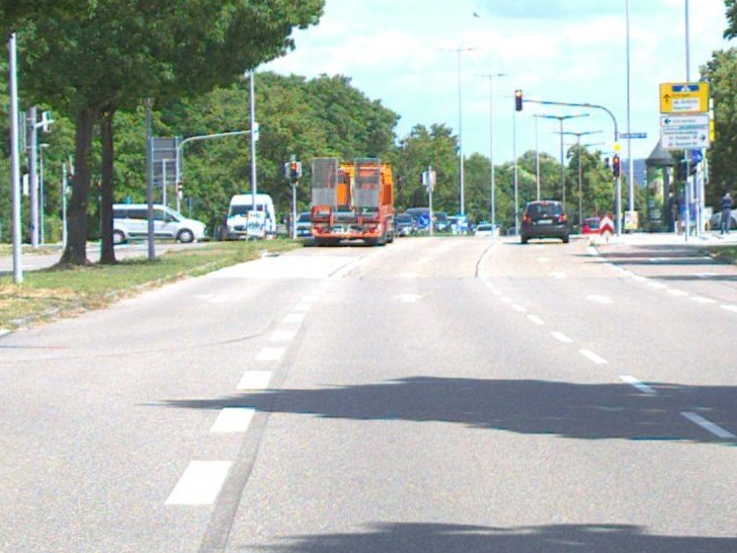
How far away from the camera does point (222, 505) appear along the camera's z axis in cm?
1892

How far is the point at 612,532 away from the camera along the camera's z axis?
57.3ft

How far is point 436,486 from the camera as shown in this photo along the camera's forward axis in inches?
786

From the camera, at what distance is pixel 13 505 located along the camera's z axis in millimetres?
18960

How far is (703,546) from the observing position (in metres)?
16.7

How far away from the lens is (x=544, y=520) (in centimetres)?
1809
